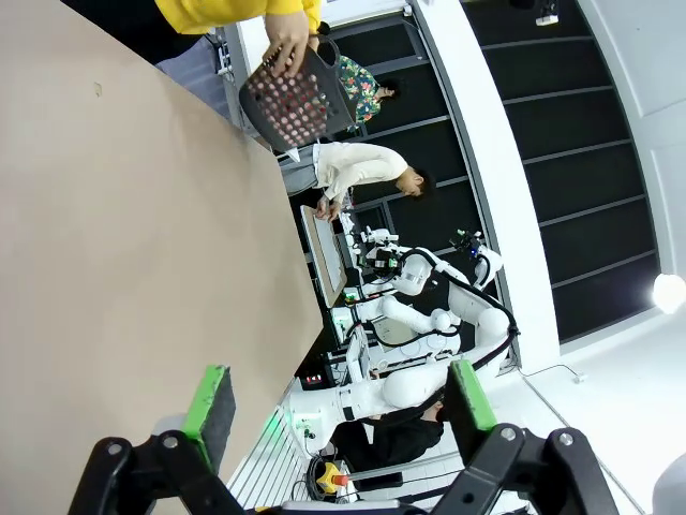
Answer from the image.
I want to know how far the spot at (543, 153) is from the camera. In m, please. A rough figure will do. 4.23 m
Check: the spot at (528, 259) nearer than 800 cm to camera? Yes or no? Yes
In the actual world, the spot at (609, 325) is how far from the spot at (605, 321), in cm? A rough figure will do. 10 cm
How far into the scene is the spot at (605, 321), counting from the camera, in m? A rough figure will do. 4.30 m
